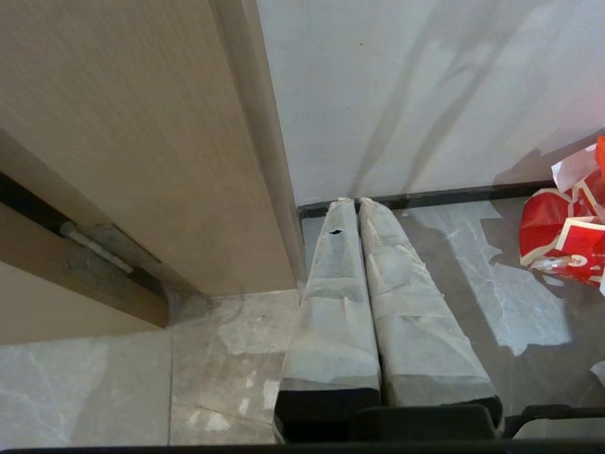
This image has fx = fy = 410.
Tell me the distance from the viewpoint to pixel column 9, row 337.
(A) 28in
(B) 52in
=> (A)
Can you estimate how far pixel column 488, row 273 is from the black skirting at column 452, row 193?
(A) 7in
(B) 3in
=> (A)
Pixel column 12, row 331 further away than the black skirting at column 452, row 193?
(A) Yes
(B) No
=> (B)
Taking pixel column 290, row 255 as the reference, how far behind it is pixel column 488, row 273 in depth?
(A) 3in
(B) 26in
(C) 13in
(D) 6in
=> (D)
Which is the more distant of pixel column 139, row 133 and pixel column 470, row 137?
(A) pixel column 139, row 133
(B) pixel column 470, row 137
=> (B)
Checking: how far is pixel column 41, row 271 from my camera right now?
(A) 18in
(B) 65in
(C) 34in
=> (A)
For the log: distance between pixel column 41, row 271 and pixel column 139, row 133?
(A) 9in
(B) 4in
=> (A)
